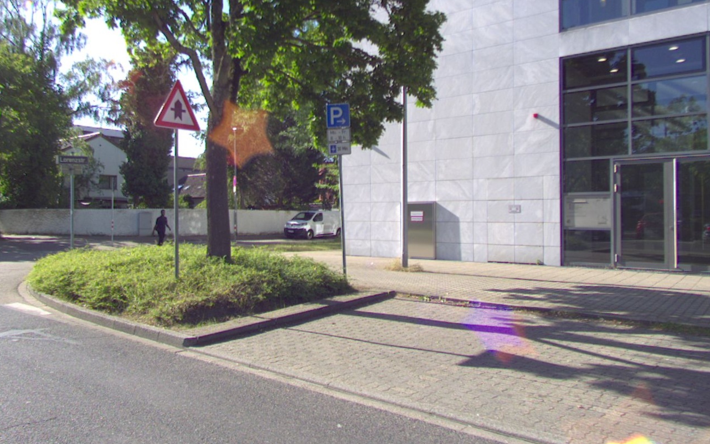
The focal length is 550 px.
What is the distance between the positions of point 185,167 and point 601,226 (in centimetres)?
6721

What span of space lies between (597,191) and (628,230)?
114 centimetres

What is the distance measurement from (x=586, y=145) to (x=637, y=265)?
326 inches

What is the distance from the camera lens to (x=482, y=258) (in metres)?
15.9

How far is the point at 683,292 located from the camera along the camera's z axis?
1009cm

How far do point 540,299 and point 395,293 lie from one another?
230 cm

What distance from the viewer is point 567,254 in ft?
48.5

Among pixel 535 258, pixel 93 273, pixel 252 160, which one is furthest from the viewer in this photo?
pixel 252 160

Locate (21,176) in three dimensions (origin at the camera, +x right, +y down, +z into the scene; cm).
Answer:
(-2085, -277, 3246)

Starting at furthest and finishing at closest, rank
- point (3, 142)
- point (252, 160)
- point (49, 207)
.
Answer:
point (252, 160) → point (49, 207) → point (3, 142)

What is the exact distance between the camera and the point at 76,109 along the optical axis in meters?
35.7

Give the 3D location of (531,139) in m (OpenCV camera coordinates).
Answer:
(4.59, -2.11, 15.09)

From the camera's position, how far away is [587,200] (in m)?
14.4

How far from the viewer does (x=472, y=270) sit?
13.4m

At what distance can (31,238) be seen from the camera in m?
30.1

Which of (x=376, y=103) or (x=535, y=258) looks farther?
(x=535, y=258)

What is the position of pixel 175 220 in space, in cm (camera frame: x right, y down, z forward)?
(-1115, -8, 3344)

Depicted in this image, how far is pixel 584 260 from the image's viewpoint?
54.5 ft

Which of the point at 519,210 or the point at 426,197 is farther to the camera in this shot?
the point at 426,197

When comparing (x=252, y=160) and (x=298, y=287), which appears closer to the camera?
(x=298, y=287)

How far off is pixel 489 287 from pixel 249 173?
103ft

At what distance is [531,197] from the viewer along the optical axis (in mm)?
15119

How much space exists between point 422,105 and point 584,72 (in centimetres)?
1276
